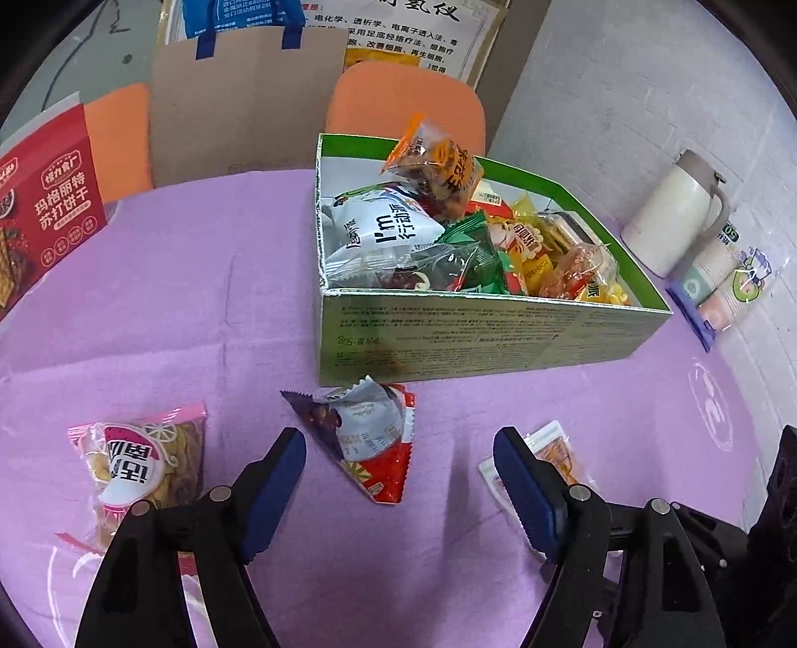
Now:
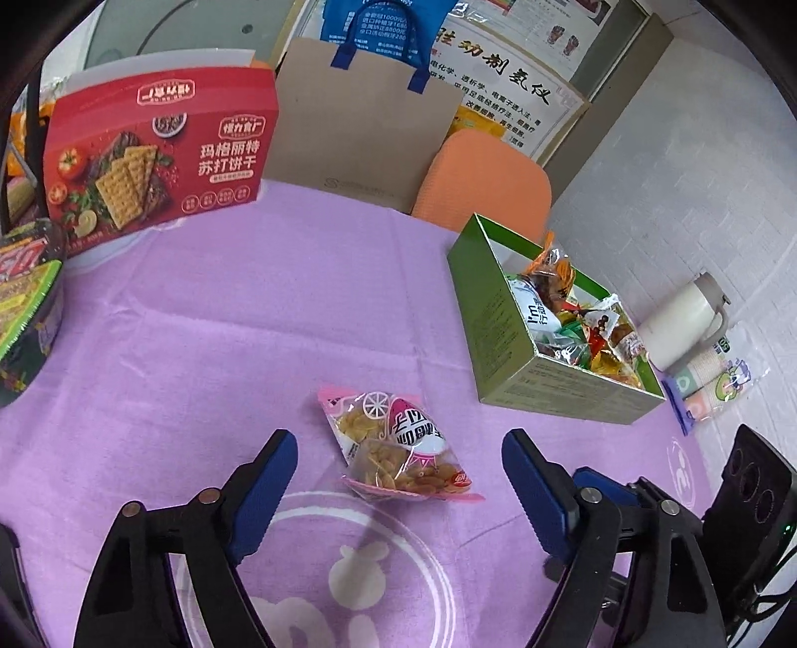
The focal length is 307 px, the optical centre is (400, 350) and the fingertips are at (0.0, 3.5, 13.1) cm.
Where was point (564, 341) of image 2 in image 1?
[430, 252]
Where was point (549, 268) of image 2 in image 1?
[419, 159]
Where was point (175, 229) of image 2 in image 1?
[41, 286]
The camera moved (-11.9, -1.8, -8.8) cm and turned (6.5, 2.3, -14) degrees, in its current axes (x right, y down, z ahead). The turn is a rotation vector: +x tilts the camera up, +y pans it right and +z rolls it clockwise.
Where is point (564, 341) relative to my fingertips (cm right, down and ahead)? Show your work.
Match in image 1: (430, 252)
Lens distortion: too large to triangulate
Depth ≈ 23.1 cm
Right of the camera ≈ 13.7 cm
Down from the camera ≈ -0.7 cm
From the fingertips = (right, down, depth) − fingertips = (13.7, -0.7, 23.1) − (0.0, 3.5, 13.1) = (13.7, -4.2, 10.0) cm
Between the fingers? no
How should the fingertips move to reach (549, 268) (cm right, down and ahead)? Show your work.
Match in image 1: (419, 159)
Lens distortion: too large to triangulate
Depth ≈ 27.7 cm
Right of the camera ≈ 15.1 cm
Down from the camera ≈ -8.3 cm
From the fingertips = (right, down, depth) − fingertips = (15.1, -8.3, 27.7) − (0.0, 3.5, 13.1) = (15.1, -11.8, 14.6) cm
Between the fingers? no
